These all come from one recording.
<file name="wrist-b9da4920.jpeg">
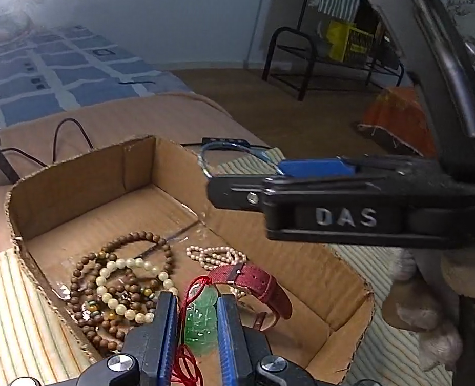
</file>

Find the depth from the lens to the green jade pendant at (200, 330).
112 millimetres.
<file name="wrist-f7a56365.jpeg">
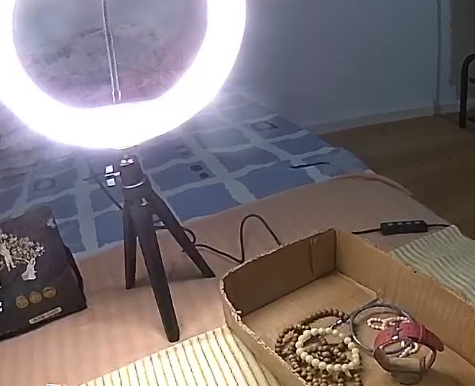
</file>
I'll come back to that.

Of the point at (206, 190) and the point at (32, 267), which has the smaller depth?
The point at (32, 267).
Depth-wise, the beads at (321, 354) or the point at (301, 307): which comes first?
The beads at (321, 354).
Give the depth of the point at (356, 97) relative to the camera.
2024 millimetres.
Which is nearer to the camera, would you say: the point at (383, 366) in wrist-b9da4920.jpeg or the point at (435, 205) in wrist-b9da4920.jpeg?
The point at (435, 205) in wrist-b9da4920.jpeg.
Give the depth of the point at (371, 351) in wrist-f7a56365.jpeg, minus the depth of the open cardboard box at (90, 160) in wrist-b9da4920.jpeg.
142 millimetres.
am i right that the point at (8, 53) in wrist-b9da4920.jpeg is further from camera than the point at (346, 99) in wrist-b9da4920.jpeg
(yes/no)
No.
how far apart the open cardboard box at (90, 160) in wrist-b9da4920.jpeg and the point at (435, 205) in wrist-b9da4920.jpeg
267 millimetres.
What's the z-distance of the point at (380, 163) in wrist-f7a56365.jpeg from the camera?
1680 millimetres.
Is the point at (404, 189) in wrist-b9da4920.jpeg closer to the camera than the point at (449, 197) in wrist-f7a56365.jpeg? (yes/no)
Yes.
